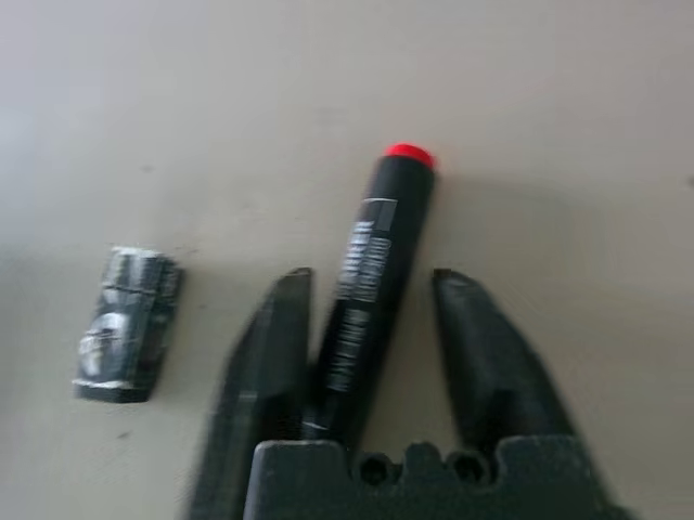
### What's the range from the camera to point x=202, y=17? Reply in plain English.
Point x=202, y=17 is at a depth of 18.3 cm.

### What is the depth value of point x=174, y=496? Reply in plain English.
The camera sees point x=174, y=496 at a depth of 12.5 cm.

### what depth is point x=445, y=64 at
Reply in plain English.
Looking through the camera, point x=445, y=64 is about 15.6 cm away.

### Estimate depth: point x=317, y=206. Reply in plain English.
The z-distance from the camera to point x=317, y=206 is 14.7 cm.

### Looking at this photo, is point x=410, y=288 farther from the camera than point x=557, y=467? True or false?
true

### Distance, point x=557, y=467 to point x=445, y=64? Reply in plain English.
The vector from point x=557, y=467 to point x=445, y=64 has a length of 13.9 cm.

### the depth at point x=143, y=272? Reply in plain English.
From the viewpoint of this photo, point x=143, y=272 is 13.6 cm away.

